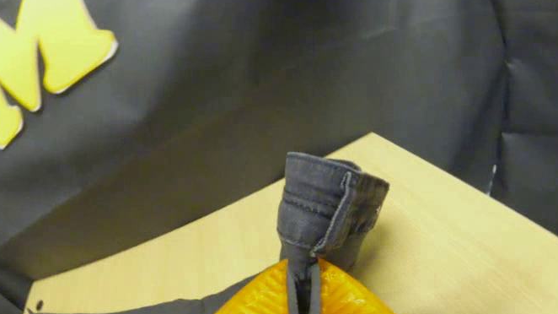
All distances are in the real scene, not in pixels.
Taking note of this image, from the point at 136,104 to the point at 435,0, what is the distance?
667mm

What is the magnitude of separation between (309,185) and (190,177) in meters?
0.420

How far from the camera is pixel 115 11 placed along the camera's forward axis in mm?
338

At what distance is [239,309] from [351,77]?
0.483 m

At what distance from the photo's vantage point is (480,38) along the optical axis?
489 millimetres

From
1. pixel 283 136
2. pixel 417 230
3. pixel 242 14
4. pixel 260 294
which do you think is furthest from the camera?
pixel 283 136

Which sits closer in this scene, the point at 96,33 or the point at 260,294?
the point at 260,294

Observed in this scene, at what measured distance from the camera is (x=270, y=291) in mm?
106

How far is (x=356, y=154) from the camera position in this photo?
503 millimetres

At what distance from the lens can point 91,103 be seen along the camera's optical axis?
39.4 cm

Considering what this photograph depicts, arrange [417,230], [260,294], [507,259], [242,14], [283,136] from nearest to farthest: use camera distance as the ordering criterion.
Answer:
[260,294] → [507,259] → [417,230] → [242,14] → [283,136]

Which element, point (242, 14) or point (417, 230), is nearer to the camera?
point (417, 230)

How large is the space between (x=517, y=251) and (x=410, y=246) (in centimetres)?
12.3

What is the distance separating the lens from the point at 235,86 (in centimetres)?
45.2

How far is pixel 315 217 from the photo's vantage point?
12.9 centimetres

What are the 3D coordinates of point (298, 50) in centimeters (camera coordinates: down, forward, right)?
(-21.3, 44.2, 3.2)

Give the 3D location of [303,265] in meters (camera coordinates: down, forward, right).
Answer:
(0.063, 0.128, 0.011)

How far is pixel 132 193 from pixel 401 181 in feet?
1.627

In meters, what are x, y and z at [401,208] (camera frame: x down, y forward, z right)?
(0.078, 0.321, 0.158)

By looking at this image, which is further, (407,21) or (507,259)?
(407,21)

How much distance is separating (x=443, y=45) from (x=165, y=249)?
30.42 inches

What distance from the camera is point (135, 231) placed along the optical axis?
52.6 centimetres

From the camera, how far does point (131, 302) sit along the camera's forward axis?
0.343 m
